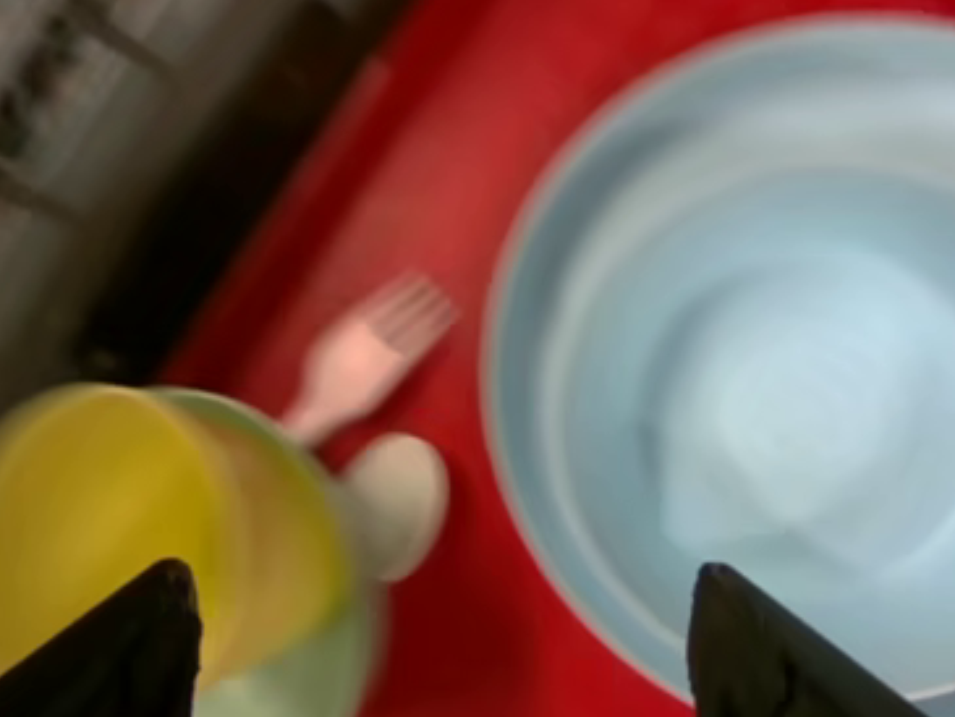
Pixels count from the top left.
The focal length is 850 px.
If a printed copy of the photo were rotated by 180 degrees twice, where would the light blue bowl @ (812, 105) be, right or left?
right
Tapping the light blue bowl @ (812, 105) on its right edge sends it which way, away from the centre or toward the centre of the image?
toward the centre
